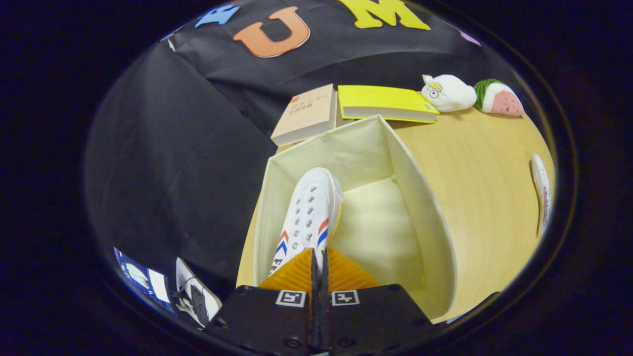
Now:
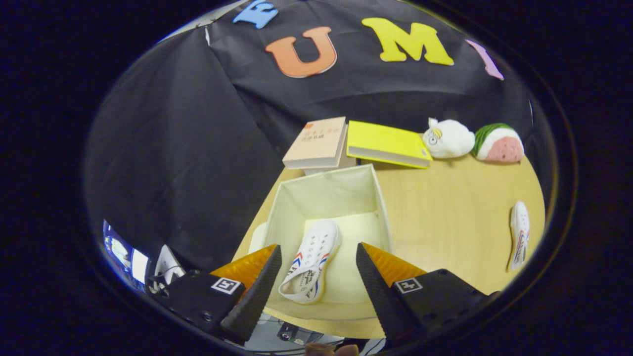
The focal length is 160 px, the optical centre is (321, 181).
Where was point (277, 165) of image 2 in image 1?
[272, 150]
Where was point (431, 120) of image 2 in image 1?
[425, 77]
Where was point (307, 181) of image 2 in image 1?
[301, 149]
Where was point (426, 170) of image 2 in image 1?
[434, 125]
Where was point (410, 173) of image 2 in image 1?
[419, 129]
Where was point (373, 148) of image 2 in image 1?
[371, 105]
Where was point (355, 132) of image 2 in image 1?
[347, 93]
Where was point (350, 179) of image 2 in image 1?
[355, 137]
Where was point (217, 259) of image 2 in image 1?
[230, 260]
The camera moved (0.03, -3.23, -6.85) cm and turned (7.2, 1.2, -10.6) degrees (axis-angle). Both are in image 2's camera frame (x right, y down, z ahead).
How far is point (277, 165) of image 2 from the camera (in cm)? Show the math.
Match in image 1: (272, 150)
Lens distortion: small
Corrected for the turn = (272, 150) rotated by (-7.2, -1.2, 10.6) degrees = (274, 162)
Disparity in x = 274 − 277 = -3 px, too small to triangulate
Depth by eye ≈ 103.7 cm
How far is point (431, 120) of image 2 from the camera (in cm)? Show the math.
Match in image 1: (425, 77)
Lens distortion: too large to triangulate
Depth by eye ≈ 44.5 cm
